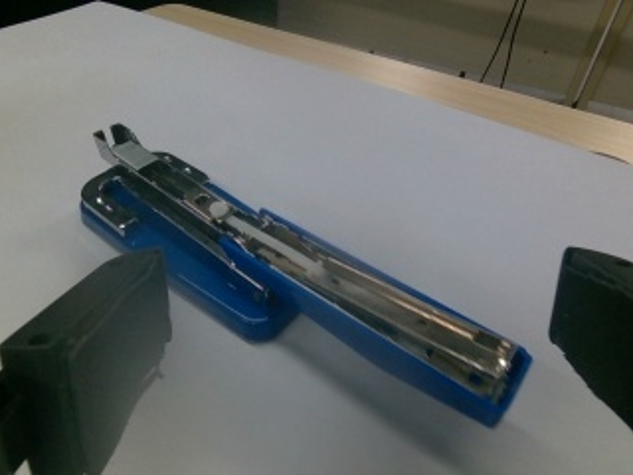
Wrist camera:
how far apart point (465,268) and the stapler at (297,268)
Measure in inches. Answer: 3.4 inches
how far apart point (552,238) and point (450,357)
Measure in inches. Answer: 4.8 inches
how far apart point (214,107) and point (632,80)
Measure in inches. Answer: 49.7 inches
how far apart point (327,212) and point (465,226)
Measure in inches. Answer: 2.8 inches
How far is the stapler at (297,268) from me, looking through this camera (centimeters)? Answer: About 15.6 centimeters from the camera.
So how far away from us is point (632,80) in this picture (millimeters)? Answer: 1122 millimeters, roughly.
